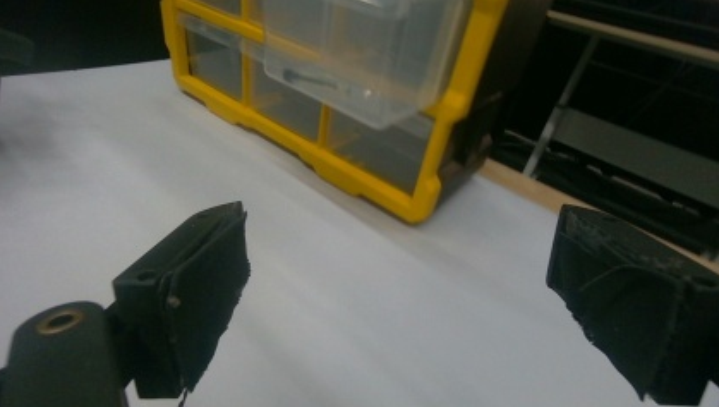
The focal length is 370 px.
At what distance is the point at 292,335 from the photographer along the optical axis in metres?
0.243

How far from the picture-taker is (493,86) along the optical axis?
1.026 ft

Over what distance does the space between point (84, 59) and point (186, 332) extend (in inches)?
24.90

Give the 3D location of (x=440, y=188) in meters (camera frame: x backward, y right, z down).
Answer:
(-0.326, 0.070, -0.013)

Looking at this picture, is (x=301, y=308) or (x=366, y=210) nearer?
(x=301, y=308)

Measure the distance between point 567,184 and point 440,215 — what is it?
67.11 inches

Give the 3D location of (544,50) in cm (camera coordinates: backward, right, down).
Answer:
(-150.1, 75.2, -62.0)

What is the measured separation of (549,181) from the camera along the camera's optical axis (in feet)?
5.915

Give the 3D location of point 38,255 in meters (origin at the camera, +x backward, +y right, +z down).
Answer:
(-0.260, -0.225, 0.036)

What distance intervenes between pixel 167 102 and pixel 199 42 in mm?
87

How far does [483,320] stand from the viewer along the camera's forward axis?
10.94 inches

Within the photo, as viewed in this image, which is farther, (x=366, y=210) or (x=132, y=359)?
(x=366, y=210)

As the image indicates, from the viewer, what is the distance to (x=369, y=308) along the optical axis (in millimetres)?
270

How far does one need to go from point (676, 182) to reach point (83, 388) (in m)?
1.840

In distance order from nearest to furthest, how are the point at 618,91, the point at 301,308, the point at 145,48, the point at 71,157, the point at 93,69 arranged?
the point at 301,308, the point at 71,157, the point at 93,69, the point at 145,48, the point at 618,91

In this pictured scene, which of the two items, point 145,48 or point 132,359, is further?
point 145,48

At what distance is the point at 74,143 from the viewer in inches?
14.67

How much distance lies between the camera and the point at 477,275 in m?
0.315

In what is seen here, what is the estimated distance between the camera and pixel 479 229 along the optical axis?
0.368 metres

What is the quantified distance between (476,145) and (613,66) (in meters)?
1.397

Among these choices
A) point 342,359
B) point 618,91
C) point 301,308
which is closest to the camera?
point 342,359

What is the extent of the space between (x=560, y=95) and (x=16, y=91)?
1.670 metres

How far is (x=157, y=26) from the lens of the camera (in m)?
0.591
